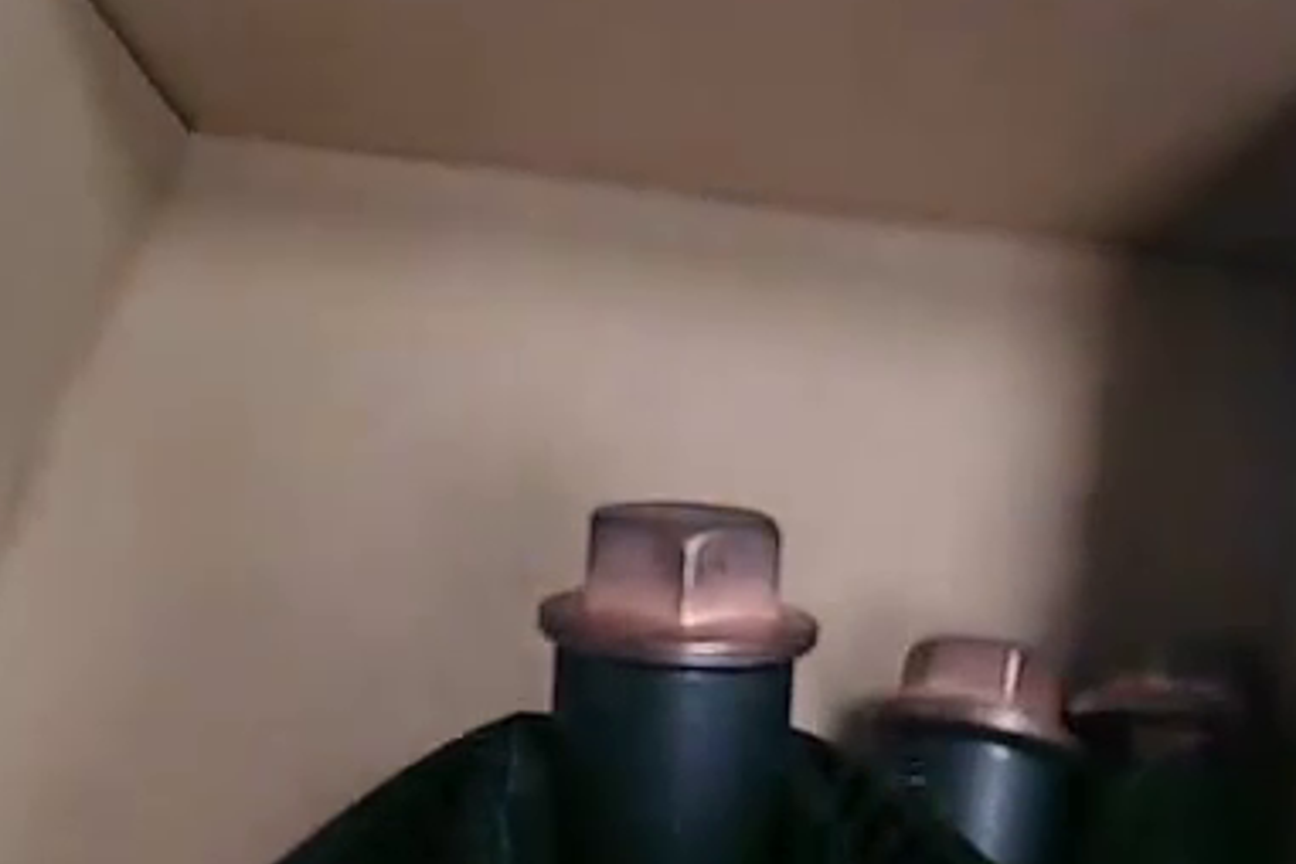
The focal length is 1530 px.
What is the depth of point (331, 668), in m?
0.187
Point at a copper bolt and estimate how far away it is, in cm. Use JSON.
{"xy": [675, 590], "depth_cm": 12.7}
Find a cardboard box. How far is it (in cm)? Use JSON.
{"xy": [260, 209], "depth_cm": 21.4}
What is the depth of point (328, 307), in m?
0.207
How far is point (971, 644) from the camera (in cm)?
16.3
